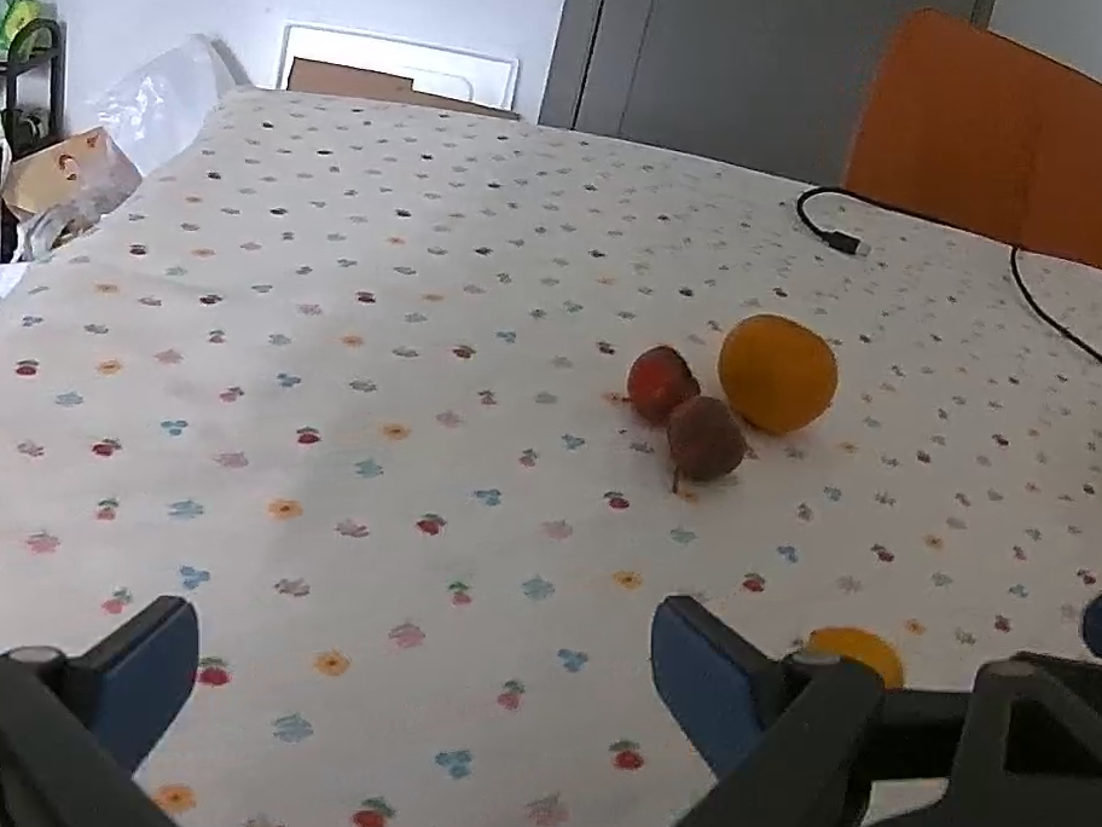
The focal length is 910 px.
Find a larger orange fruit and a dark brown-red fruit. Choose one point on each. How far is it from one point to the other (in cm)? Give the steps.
Larger orange fruit: pixel (777, 368), depth ≈ 28.3 cm
Dark brown-red fruit: pixel (703, 433), depth ≈ 25.8 cm
Offset in the image plane ≈ 4.0 cm
Depth offset = 28.3 − 25.8 = 2.5 cm
Distance = √(offset in the image plane² + depth offset²) = √(4.0² + 2.5²) = 4.7 cm
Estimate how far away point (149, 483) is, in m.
0.22
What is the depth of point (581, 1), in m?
1.58
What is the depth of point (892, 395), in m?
0.34
